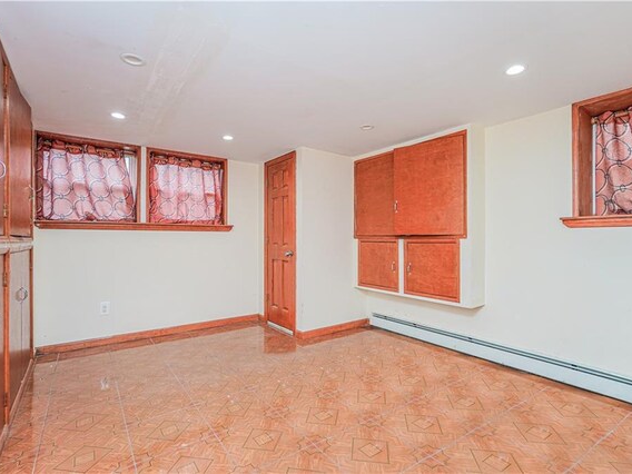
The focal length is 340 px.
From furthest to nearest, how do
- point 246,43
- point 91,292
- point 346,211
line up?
point 346,211 → point 91,292 → point 246,43

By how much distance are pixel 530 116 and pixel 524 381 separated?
2.20 m

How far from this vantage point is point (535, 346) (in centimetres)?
291

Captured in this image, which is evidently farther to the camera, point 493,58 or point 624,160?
point 624,160

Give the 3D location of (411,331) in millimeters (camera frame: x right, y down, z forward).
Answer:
(1104, 1092, 3968)

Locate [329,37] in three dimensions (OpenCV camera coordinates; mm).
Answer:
(73, -1047, 1790)

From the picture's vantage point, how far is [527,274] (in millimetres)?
2969

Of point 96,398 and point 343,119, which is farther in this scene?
point 343,119

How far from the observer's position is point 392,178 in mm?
3921

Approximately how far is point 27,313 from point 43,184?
52.8 inches

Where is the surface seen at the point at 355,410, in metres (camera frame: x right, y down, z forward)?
(0.26, 1.16, 2.29)

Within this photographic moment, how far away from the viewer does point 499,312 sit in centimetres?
316

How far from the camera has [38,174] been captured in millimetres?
3352

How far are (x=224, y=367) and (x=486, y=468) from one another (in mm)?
2126

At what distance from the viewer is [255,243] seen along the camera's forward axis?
479 centimetres

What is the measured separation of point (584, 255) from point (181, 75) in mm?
3198

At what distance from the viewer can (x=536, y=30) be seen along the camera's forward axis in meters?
1.74

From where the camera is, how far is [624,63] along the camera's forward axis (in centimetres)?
206

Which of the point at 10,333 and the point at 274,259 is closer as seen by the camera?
the point at 10,333

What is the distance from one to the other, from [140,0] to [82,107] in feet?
5.39

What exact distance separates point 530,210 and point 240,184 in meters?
3.38

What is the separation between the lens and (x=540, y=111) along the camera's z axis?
2.83 meters

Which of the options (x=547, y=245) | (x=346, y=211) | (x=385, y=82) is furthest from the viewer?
(x=346, y=211)
